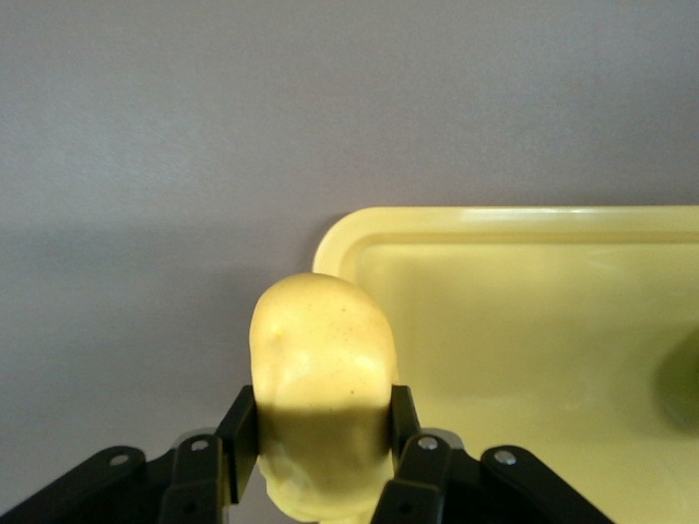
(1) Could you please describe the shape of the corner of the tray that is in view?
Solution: The tray's visible corner is smoothly rounded.
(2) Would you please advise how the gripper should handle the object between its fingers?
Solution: Please keep a gentle but steady grip on its sides, as its smooth, rounded surface could slip.
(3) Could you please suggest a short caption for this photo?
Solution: Robot gripper holding a potato-like object
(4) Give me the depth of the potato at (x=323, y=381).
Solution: 151 mm
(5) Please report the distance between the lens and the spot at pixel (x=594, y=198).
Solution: 253 mm
